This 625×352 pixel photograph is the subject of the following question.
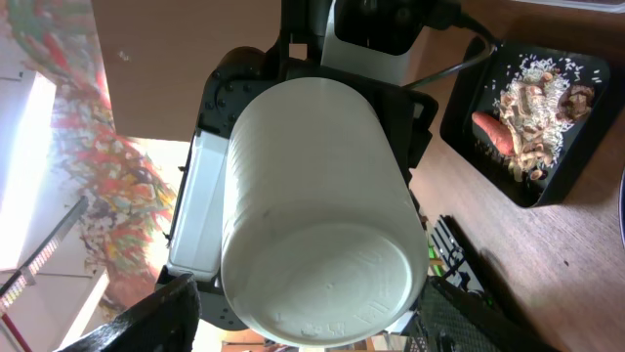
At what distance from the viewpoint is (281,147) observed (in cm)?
9.5

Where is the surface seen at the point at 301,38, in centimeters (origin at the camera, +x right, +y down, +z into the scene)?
(-0.6, -10.1, 23.4)

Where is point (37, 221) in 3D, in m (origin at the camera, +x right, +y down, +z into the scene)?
(-2.330, 0.393, 2.687)

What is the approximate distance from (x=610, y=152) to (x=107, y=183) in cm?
299.6

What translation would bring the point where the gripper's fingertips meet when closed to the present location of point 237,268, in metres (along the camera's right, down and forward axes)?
(-0.018, -0.012, -0.015)

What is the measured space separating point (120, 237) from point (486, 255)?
3.122 m

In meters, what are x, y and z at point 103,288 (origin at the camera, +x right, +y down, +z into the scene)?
(-1.974, 1.082, 2.998)

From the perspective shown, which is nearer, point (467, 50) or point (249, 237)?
point (249, 237)

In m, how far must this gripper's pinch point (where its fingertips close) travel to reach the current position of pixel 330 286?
0.015

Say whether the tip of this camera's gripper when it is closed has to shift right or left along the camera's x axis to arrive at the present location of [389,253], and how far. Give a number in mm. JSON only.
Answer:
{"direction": "right", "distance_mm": 20}

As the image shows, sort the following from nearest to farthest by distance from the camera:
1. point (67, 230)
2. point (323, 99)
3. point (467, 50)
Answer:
1. point (323, 99)
2. point (467, 50)
3. point (67, 230)

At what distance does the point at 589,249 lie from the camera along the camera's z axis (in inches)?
14.07

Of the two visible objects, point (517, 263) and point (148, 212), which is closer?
point (517, 263)

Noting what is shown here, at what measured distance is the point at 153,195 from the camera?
105.26 inches

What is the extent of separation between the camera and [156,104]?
763 millimetres

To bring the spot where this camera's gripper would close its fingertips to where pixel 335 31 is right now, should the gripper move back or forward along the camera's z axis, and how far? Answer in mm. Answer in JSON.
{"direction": "forward", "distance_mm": 76}

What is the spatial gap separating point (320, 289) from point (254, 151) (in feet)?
0.153

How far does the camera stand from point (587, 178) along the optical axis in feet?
1.195

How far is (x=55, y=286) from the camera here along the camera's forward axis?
2.928m

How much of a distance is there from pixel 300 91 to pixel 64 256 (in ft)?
12.042

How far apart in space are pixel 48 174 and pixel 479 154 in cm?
307.9

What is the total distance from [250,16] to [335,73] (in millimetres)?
604

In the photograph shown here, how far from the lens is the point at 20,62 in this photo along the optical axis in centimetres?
208.0

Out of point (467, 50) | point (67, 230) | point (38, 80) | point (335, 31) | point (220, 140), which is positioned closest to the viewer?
point (335, 31)

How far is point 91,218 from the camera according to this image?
9.003ft

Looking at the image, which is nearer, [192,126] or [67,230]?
[192,126]

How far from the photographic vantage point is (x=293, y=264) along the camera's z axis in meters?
0.078
